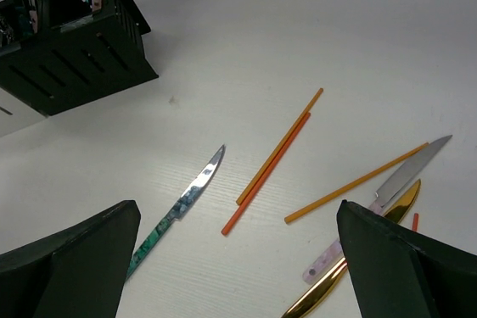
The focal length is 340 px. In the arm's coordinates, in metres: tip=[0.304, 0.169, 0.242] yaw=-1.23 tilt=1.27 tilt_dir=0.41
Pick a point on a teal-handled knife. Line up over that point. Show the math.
Teal-handled knife: pixel (175, 210)
Going straight down, the gripper lands at: (284, 265)
Gap right in the image ≈ -0.130 m
Gap up in the image ≈ 0.067 m
Image right, in the arm's axes = (cos(yaw), sin(yaw)) = (cos(-1.23), sin(-1.23)) = (0.334, -0.942)
Image up, in the arm's axes = (-sin(yaw), cos(yaw)) = (0.942, 0.334)
Move = gap right × image right + gap up × image up = -0.130 × (0.334, -0.942) + 0.067 × (0.942, 0.334) = (0.020, 0.145) m
Goal = tip + move = (0.304, 0.169) + (0.020, 0.145) = (0.324, 0.314) m
Distance to move = √(0.020² + 0.145²) = 0.146 m
Lined up already (within 0.02 m)? 0.146 ≥ 0.02, so no
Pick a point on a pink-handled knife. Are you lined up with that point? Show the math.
Pink-handled knife: pixel (399, 180)
Going straight down, the gripper lands at: (284, 265)
Gap right in the image ≈ 0.132 m
Gap up in the image ≈ 0.086 m
Image right, in the arm's axes = (cos(yaw), sin(yaw)) = (cos(-1.23), sin(-1.23)) = (0.334, -0.942)
Image up, in the arm's axes = (-sin(yaw), cos(yaw)) = (0.942, 0.334)
Move = gap right × image right + gap up × image up = 0.132 × (0.334, -0.942) + 0.086 × (0.942, 0.334) = (0.125, -0.096) m
Goal = tip + move = (0.304, 0.169) + (0.125, -0.096) = (0.429, 0.073) m
Distance to move = √(0.125² + (-0.096)²) = 0.158 m
Lined up (within 0.02 m)? 0.158 ≥ 0.02, so no
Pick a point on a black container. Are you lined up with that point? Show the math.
Black container: pixel (61, 53)
Going straight down, the gripper lands at: (284, 265)
Gap right in the image ≈ -0.257 m
Gap up in the image ≈ 0.253 m
Image right, in the arm's axes = (cos(yaw), sin(yaw)) = (cos(-1.23), sin(-1.23)) = (0.334, -0.942)
Image up, in the arm's axes = (-sin(yaw), cos(yaw)) = (0.942, 0.334)
Move = gap right × image right + gap up × image up = -0.257 × (0.334, -0.942) + 0.253 × (0.942, 0.334) = (0.152, 0.327) m
Goal = tip + move = (0.304, 0.169) + (0.152, 0.327) = (0.456, 0.496) m
Distance to move = √(0.152² + 0.327²) = 0.361 m
Lined up (within 0.02 m)? 0.361 ≥ 0.02, so no
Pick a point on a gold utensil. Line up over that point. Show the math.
Gold utensil: pixel (315, 299)
Going straight down, the gripper lands at: (284, 265)
Gap right in the image ≈ 0.030 m
Gap up in the image ≈ -0.036 m
Image right, in the arm's axes = (cos(yaw), sin(yaw)) = (cos(-1.23), sin(-1.23)) = (0.334, -0.942)
Image up, in the arm's axes = (-sin(yaw), cos(yaw)) = (0.942, 0.334)
Move = gap right × image right + gap up × image up = 0.030 × (0.334, -0.942) + (-0.036) × (0.942, 0.334) = (-0.024, -0.040) m
Goal = tip + move = (0.304, 0.169) + (-0.024, -0.040) = (0.280, 0.129) m
Distance to move = √((-0.024)² + (-0.040)²) = 0.047 m
Lined up already (within 0.02 m)? 0.047 ≥ 0.02, so no
